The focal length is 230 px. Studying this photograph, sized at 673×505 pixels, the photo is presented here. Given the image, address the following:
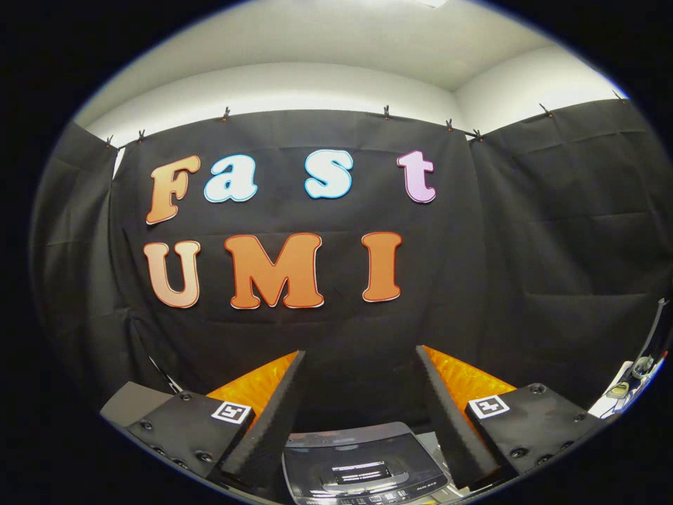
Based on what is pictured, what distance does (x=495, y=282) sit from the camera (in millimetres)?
914

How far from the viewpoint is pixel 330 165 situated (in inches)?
34.90

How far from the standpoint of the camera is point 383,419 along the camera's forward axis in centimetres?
89.2

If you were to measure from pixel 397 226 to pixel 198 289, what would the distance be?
899 millimetres

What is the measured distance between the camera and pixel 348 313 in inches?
35.32

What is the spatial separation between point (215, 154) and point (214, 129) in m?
0.182

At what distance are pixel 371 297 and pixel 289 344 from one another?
41.8cm

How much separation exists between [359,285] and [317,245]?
24.7cm

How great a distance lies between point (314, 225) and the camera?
87.8 centimetres

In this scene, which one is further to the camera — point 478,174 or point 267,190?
point 478,174

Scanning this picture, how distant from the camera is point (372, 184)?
2.993 feet

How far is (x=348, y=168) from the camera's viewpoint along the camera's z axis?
897 millimetres

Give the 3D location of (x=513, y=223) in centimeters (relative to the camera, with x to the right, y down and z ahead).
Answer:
(82.6, -16.4, 81.5)

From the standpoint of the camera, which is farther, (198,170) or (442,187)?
(442,187)

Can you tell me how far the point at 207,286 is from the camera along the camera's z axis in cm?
81.2

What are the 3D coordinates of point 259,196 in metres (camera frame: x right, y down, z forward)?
(-0.315, -0.258, 0.845)

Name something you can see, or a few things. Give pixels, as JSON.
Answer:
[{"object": "grey top-loading washing machine", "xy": [361, 466]}, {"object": "rail beneath plain white walls", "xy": [297, 84]}]
